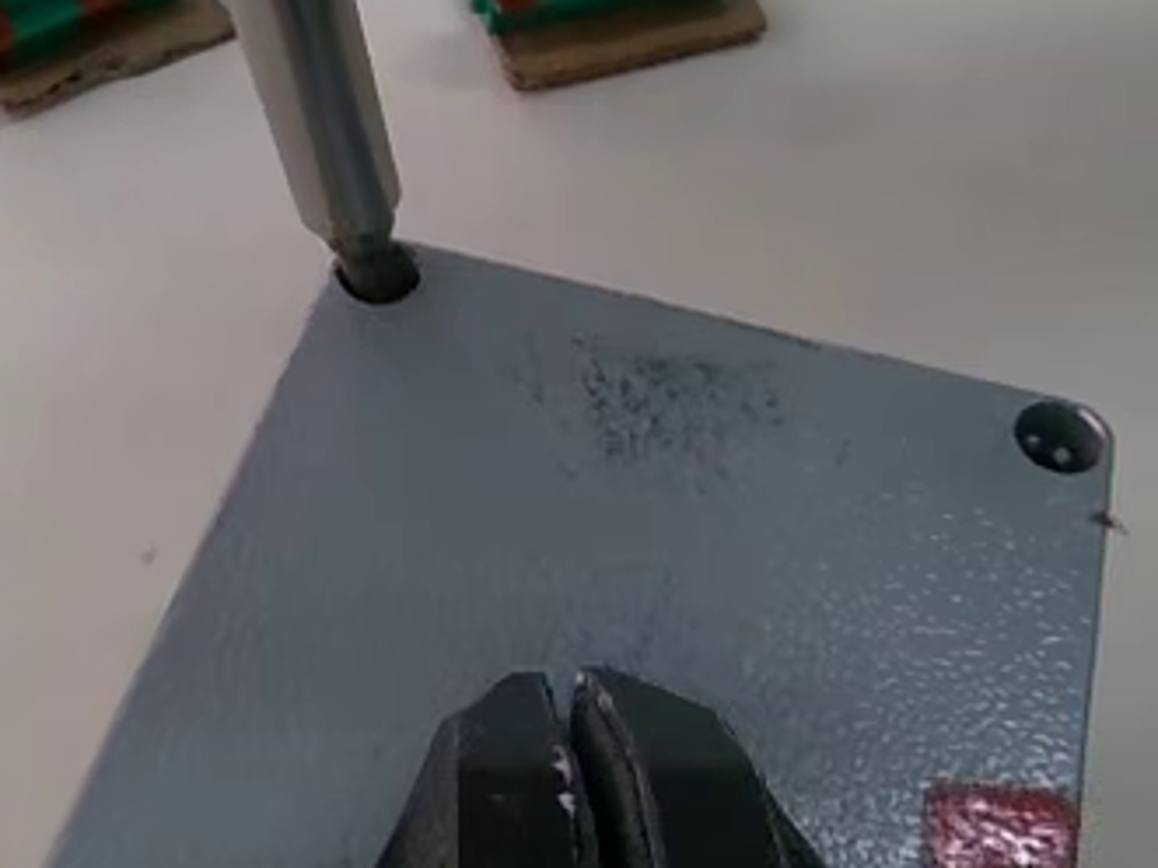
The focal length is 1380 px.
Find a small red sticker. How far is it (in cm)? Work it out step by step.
Location: (1002, 841)
Edge pixels: (926, 841), (1075, 854)
Size in pixels = √((1075 - 926)² + (854 - 841)²) = 150 px
Actual size ≈ 1.1 cm
Depth = focal length · actual size / size in pixels = 1380 · 1.1 / 150 = 10.1 cm
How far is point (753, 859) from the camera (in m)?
0.072
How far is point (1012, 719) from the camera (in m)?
0.106
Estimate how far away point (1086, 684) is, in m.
0.107
